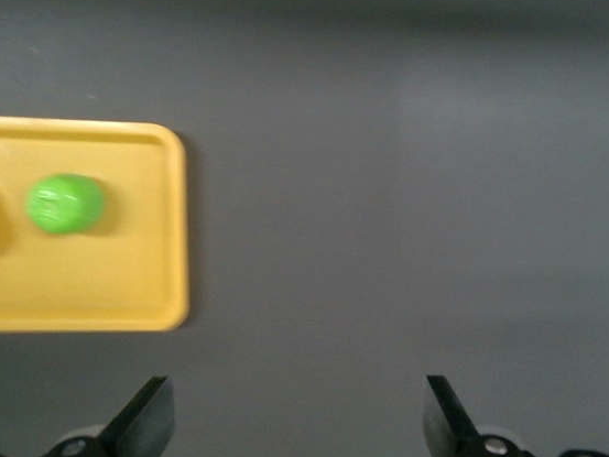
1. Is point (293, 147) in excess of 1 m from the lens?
No.
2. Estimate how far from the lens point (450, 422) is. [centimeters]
11.4
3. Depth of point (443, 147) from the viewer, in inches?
22.9
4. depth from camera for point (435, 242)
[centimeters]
60.3
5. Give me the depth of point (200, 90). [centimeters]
54.5
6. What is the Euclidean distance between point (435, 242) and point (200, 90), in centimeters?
37.7
